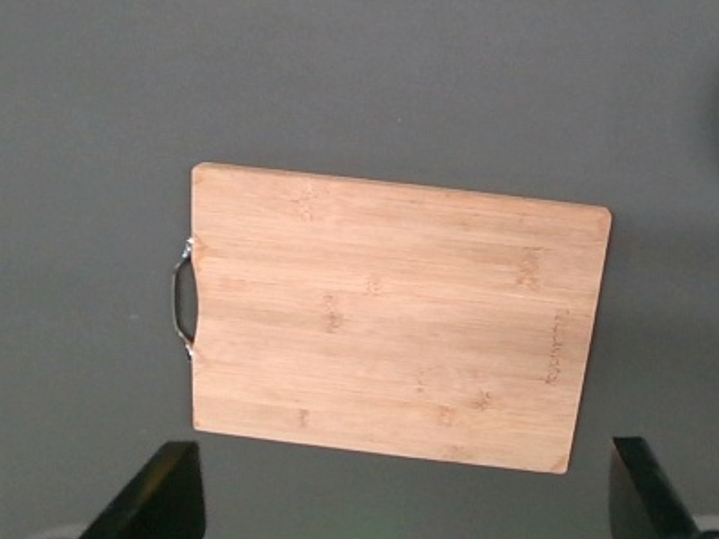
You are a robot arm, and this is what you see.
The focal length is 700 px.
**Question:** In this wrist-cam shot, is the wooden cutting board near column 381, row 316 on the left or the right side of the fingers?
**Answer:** left

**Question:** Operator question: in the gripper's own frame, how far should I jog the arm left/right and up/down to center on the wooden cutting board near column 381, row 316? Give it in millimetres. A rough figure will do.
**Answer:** 49 to the left and 52 down

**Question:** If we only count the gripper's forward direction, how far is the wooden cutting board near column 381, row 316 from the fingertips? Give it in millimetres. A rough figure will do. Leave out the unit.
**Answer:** 406

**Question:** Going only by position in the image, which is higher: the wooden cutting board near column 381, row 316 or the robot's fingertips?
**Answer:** the wooden cutting board near column 381, row 316

